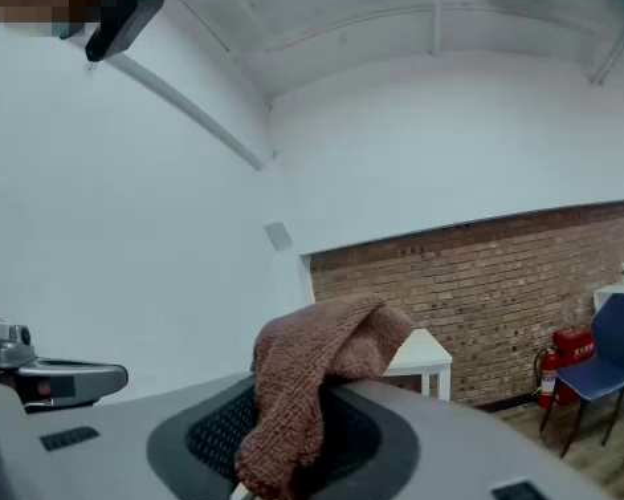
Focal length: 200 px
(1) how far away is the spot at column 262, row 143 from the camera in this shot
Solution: 168.8 cm
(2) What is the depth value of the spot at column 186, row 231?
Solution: 81.3 cm
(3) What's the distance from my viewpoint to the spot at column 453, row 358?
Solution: 119.0 cm
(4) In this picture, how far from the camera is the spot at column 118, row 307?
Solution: 45.3 cm
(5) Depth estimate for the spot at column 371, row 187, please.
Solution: 148.0 cm
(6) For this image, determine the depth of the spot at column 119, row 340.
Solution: 42.1 cm
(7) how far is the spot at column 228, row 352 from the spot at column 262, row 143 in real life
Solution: 168.0 cm
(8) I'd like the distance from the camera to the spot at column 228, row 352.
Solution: 84.8 cm
